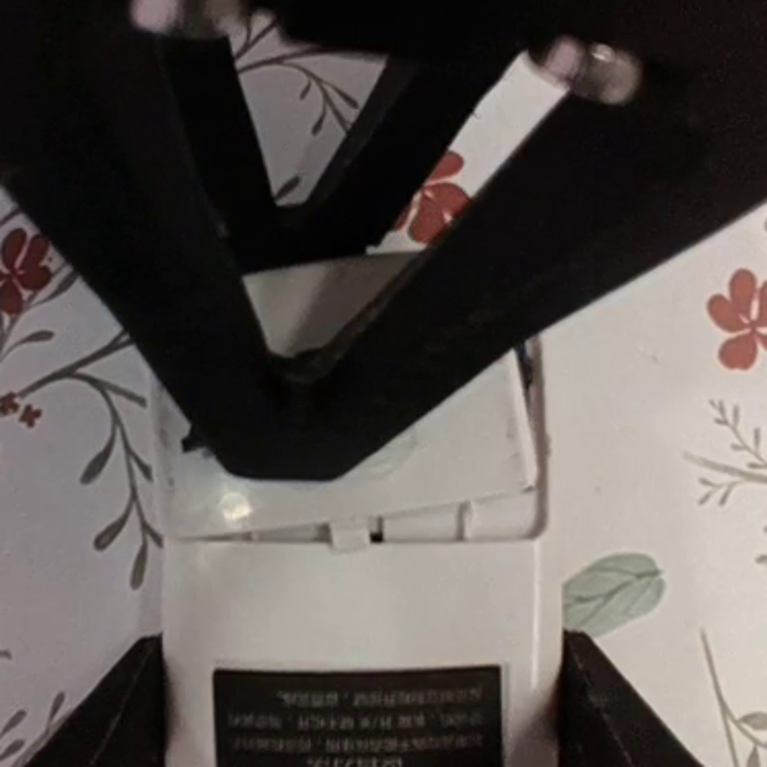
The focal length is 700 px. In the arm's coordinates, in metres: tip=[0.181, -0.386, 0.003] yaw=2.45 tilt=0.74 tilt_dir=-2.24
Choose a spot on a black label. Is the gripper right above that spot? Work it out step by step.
Black label: at (416, 728)
Spot straight below the gripper: (360, 668)
Gap right in the image ≈ 0.007 m
Gap up in the image ≈ -0.004 m
Image right, in the arm's axes = (cos(yaw), sin(yaw)) = (cos(2.45), sin(2.45)) = (-0.770, 0.638)
Image up, in the arm's axes = (-sin(yaw), cos(yaw)) = (-0.638, -0.770)
Move = gap right × image right + gap up × image up = 0.007 × (-0.770, 0.638) + (-0.004) × (-0.638, -0.770) = (-0.003, 0.008) m
Goal = tip + move = (0.181, -0.386) + (-0.003, 0.008) = (0.178, -0.378) m
Distance to move = √((-0.003)² + 0.008²) = 0.009 m
Lined up (within 0.02 m)? 0.009 < 0.02, so yes
